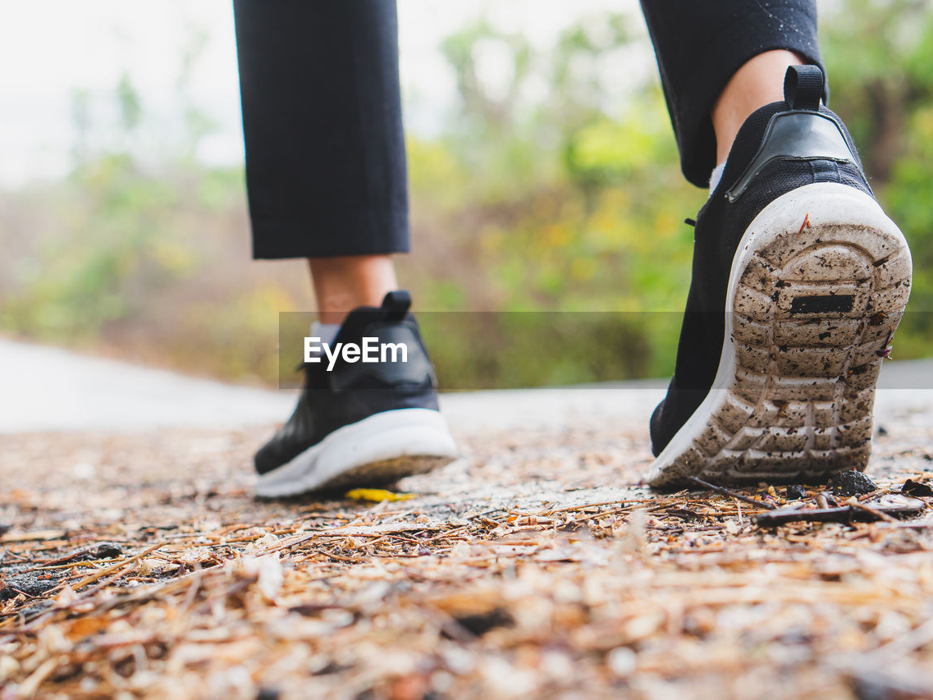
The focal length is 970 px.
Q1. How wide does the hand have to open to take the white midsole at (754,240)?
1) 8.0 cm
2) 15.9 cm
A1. 1

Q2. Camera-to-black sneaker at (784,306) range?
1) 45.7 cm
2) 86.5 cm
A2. 1

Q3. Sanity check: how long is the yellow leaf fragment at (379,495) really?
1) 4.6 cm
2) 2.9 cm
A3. 1

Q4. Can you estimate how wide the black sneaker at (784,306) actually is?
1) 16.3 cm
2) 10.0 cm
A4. 2

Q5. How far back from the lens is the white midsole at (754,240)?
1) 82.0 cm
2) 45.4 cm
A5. 2

